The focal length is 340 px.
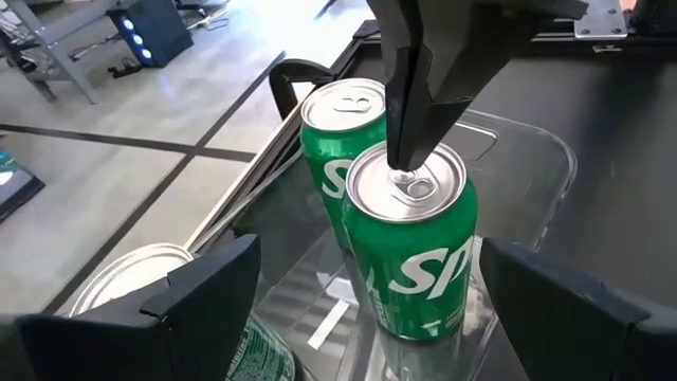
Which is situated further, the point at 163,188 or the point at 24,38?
the point at 24,38

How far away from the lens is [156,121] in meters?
2.247

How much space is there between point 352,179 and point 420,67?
6.0 cm

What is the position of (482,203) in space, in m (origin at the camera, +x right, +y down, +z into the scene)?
(0.121, 0.009, 0.292)

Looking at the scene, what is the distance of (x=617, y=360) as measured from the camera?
0.060 metres

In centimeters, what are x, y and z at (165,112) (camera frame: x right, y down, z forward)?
(-119.3, -54.7, 230.6)

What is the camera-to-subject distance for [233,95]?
7.412 feet

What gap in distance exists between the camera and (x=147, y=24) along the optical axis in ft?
8.852

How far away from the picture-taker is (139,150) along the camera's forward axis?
2026mm

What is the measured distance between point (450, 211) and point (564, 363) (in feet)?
0.252

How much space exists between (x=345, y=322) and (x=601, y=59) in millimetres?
416

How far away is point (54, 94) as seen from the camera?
2.927 m

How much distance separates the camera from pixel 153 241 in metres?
1.476

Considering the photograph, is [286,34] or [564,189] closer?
[564,189]

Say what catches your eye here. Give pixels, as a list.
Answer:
- clear bin [534,159]

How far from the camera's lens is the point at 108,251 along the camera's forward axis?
1.495 m

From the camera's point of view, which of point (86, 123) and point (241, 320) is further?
point (86, 123)

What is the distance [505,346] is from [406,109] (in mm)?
173
